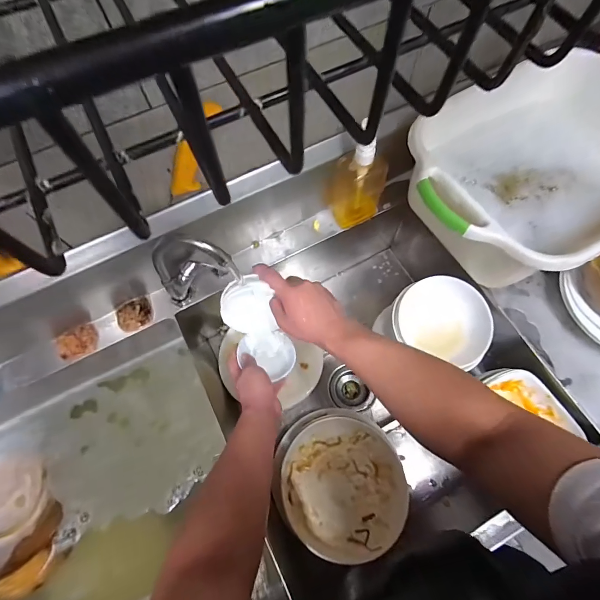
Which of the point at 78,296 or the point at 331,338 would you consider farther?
the point at 78,296

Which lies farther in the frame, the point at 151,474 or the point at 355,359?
the point at 151,474

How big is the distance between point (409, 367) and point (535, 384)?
340 mm

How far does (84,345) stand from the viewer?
0.612 metres

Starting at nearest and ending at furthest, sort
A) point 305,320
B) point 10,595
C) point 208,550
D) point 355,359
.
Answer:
point 208,550 < point 355,359 < point 305,320 < point 10,595

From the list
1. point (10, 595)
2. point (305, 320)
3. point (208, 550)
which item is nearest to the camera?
point (208, 550)

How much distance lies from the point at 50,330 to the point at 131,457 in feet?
0.938

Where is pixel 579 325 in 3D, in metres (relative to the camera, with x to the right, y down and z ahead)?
(0.471, 0.043, 0.555)

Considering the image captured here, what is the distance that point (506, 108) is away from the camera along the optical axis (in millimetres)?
655

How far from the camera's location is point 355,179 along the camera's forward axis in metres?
0.588

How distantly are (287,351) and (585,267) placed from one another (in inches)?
20.75

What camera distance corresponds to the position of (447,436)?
1.102 feet

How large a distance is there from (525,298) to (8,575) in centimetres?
104.7

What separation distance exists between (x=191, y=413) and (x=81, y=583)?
32.2 cm

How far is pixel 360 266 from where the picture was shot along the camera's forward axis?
2.885 feet

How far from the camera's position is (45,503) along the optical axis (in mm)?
622

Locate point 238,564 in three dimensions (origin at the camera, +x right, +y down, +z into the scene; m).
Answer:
(-0.062, 0.267, 0.332)

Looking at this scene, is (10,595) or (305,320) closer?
(305,320)

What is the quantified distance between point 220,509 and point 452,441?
25.4 cm

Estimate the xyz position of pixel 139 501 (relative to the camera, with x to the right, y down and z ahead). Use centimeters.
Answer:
(-29.6, 37.3, 60.9)

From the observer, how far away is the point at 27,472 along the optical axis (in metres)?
0.644

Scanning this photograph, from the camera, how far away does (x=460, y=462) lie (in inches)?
13.61

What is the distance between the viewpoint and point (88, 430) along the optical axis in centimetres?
65.1
